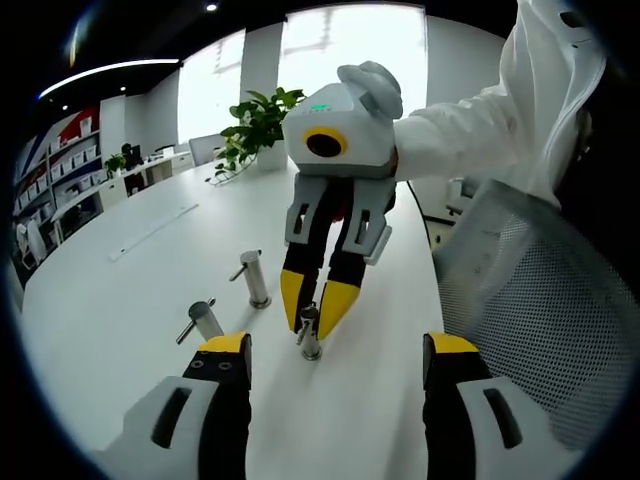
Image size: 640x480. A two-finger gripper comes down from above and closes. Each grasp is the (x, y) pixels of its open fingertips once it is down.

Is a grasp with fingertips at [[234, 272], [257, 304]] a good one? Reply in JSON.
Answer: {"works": true}

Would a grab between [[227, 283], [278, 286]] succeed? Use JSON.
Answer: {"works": true}

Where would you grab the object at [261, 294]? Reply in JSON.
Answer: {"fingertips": [[229, 289], [273, 276]]}

